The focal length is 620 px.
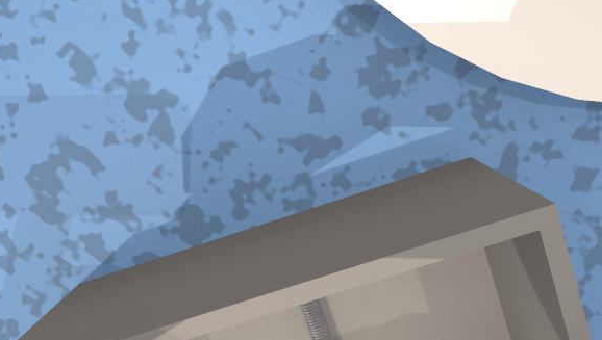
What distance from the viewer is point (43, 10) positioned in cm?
18.0

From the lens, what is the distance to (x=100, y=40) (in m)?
0.18

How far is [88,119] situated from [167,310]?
76 mm

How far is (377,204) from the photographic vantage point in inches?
6.52

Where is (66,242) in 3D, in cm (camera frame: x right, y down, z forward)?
(-7.2, 2.2, 19.1)

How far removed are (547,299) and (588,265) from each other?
0.07m

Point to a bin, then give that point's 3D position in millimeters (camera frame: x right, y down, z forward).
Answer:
(393,337), at (28, 52, 191)

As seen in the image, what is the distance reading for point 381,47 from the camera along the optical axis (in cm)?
18.0

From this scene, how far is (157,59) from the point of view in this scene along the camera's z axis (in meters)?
0.18

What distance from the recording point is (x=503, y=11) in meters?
0.17

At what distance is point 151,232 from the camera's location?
0.19 metres

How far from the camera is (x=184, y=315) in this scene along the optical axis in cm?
12.7

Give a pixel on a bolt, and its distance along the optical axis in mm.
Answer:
(323, 339), 184 mm

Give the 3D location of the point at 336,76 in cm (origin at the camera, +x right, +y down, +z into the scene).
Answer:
(1.0, -2.7, 18.2)

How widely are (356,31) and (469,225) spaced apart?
7.7 cm
